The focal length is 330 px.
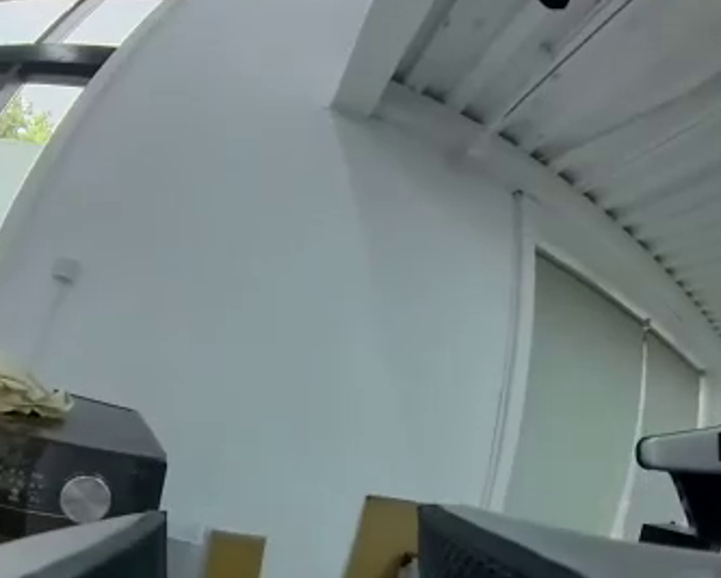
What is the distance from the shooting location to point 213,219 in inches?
46.74

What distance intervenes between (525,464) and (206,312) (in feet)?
5.642

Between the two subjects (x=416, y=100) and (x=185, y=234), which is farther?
(x=416, y=100)

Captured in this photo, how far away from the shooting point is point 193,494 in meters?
0.869

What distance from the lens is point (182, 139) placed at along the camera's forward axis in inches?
48.93

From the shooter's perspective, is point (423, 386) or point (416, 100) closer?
point (423, 386)

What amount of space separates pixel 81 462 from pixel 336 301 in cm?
104.7

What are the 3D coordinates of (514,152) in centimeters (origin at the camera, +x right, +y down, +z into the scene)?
(89.6, -80.1, 186.4)

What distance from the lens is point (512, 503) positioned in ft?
4.714

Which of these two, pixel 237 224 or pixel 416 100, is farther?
pixel 416 100

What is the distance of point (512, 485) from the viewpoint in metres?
1.465

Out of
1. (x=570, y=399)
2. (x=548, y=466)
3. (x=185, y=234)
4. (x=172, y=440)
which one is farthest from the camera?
(x=570, y=399)

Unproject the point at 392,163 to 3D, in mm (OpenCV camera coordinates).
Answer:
(164, -605, 1596)

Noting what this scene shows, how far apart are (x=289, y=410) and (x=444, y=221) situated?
3.692ft

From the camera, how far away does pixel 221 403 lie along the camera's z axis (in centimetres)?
100.4

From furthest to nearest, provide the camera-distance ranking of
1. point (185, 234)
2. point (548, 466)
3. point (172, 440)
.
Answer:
point (548, 466)
point (185, 234)
point (172, 440)

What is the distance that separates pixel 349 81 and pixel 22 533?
1.776 metres

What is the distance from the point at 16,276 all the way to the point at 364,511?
162.5cm

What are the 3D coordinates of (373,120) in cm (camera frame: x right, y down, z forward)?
(8.3, -85.8, 164.4)

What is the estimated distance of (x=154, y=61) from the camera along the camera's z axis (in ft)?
4.333

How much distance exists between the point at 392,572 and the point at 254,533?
593 mm

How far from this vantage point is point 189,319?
1.047 m

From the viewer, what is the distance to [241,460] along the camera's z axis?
38.13 inches
